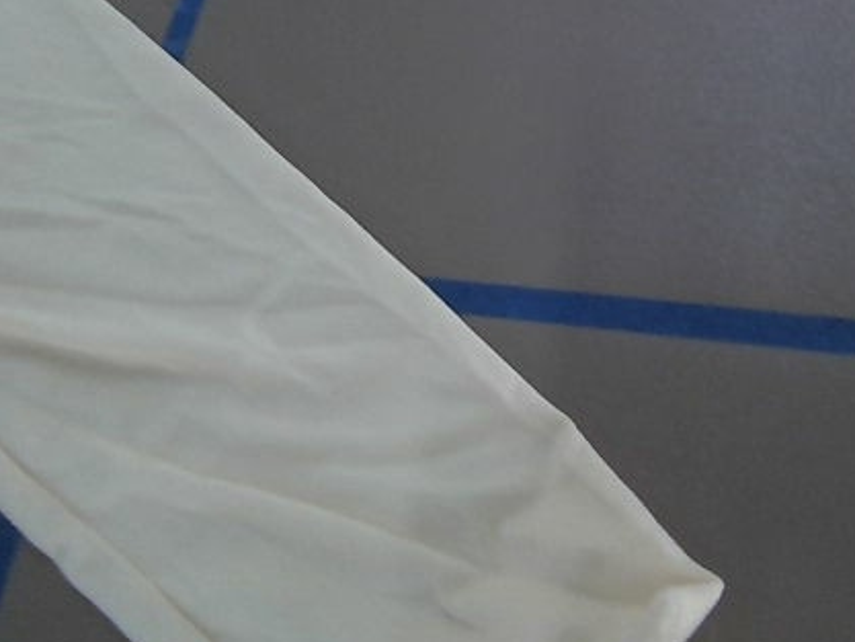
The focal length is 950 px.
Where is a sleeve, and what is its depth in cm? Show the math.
Position in the image: (267, 431)
Edges: (28, 538), (337, 207)
Span in pixels = sqrt((337 - 28)^2 + (538 - 207)^2) = 453 px
Physical span: about 12.6 cm
Depth = focal length * physical span / span in pixels = 950 * 12.6 / 453 = 26.4 cm
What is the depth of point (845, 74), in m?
0.28
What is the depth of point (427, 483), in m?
0.25
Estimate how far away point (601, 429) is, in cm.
25.4
